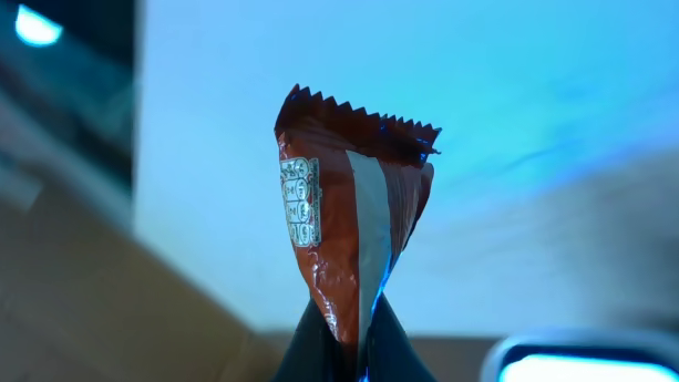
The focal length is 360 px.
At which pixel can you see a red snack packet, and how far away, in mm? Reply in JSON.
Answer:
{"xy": [342, 216], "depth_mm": 74}

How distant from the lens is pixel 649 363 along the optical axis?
4.68 inches

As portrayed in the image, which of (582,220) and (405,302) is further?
(405,302)

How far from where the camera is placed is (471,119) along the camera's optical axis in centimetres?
15.8

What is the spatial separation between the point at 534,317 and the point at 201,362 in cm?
78.0

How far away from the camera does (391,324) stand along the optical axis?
7.4 centimetres

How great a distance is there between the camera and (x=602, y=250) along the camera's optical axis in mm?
168

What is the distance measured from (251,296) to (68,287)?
450mm

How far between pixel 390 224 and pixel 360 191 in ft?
0.034

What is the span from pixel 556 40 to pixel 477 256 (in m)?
0.130

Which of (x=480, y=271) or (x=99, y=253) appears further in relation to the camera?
(x=99, y=253)

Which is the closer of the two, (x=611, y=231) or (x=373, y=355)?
(x=373, y=355)

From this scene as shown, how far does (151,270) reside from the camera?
0.804m

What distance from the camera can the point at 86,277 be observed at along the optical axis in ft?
2.519

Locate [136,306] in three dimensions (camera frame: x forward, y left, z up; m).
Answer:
(0.783, 0.445, -0.253)

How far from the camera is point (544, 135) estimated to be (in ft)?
0.480

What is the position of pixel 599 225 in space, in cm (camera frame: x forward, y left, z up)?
(15.9, -11.6, -1.5)

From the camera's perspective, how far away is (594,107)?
5.14 inches
